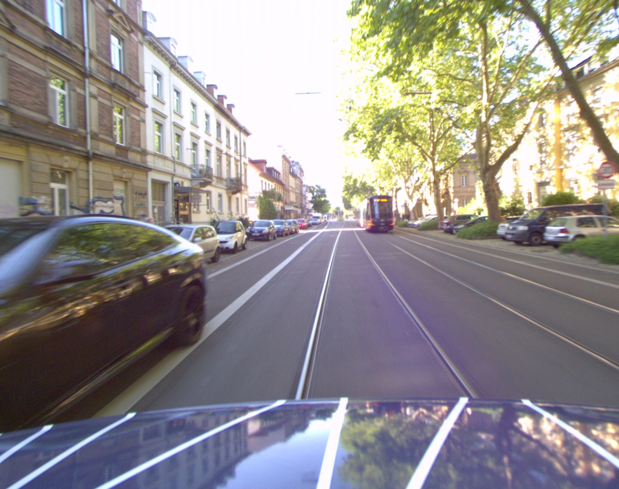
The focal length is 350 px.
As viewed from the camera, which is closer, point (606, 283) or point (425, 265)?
point (606, 283)

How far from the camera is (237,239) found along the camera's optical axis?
57.2 ft

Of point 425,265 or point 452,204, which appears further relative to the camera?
point 452,204

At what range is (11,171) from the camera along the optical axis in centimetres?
1336

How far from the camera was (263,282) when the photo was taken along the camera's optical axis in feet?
32.1

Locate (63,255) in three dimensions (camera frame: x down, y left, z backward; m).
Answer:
(0.11, 2.98, -4.72)

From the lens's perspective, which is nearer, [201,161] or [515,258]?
[515,258]

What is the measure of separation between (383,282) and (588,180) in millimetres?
28800

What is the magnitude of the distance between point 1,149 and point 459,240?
74.8 feet

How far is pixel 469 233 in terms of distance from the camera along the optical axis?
22632mm

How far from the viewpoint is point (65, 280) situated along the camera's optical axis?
338 centimetres

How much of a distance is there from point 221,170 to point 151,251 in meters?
32.0

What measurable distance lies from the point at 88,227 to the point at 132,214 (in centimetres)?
319

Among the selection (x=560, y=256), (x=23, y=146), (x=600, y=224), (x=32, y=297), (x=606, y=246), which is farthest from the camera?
(x=600, y=224)

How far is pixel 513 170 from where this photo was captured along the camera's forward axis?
39778 millimetres

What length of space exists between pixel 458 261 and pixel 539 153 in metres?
29.3

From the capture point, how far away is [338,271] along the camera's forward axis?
35.9ft

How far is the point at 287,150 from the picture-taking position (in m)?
78.0

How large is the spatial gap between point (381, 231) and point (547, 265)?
61.6ft

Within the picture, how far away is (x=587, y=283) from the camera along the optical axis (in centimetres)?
786

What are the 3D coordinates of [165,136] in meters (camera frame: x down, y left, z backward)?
(-6.99, 9.03, -23.43)

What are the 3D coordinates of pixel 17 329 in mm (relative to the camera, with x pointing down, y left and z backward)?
(543, 1884, -2577)

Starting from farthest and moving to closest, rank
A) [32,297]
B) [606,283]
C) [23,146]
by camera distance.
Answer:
[23,146] → [606,283] → [32,297]
